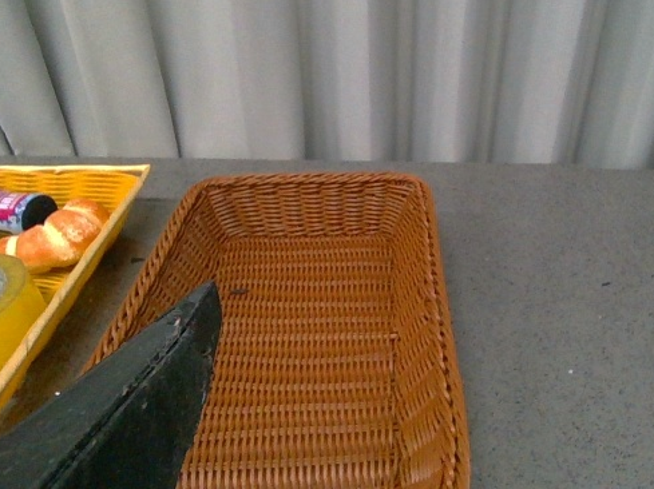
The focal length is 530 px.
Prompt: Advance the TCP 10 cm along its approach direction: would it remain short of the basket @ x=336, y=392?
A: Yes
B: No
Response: A

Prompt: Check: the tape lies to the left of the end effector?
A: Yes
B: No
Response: A

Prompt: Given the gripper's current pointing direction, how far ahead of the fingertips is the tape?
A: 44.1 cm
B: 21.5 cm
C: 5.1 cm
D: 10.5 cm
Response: B

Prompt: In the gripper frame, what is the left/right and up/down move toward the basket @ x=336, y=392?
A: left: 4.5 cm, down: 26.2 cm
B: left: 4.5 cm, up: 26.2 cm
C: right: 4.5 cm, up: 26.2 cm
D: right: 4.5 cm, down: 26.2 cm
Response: A

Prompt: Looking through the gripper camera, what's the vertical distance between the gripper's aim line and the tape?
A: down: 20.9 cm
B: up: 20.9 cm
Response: A

